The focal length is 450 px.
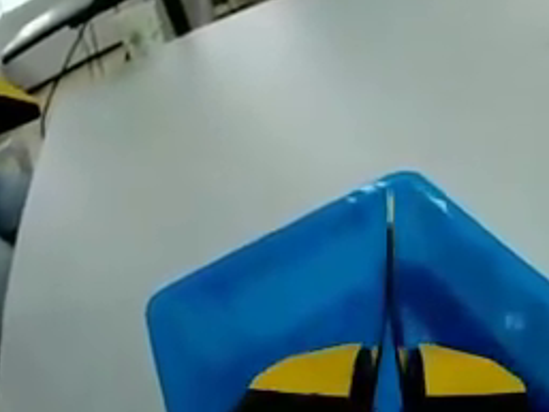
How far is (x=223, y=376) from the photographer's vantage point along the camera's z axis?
0.572 ft

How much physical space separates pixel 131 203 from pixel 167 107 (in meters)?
0.160

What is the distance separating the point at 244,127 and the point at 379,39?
175 mm

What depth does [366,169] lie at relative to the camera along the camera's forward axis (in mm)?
273

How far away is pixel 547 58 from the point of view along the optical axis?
0.980 ft

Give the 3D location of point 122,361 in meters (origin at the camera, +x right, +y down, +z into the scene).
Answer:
(-0.083, 0.083, 0.220)

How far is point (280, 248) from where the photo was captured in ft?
0.581

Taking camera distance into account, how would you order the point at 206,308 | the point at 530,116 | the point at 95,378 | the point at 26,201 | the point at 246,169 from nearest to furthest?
the point at 206,308
the point at 95,378
the point at 530,116
the point at 246,169
the point at 26,201

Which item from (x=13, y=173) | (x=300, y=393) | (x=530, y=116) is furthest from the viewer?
(x=13, y=173)

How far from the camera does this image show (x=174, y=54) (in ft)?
1.998

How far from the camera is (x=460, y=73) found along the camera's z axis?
12.79 inches

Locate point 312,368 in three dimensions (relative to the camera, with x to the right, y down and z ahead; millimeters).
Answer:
(7, 36, 94)

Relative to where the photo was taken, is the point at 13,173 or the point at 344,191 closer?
the point at 344,191

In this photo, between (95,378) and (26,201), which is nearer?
(95,378)

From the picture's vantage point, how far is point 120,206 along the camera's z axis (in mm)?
338

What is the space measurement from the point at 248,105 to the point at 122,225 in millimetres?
157

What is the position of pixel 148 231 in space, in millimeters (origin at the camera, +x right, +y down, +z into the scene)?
(-86, 19, 299)

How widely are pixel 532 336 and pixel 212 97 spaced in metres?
0.377

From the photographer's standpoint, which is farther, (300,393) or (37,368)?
(37,368)

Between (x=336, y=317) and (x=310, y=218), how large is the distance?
0.048 m

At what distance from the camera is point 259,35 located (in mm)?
549

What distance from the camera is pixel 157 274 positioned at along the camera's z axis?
264 millimetres

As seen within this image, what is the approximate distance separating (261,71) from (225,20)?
277 mm
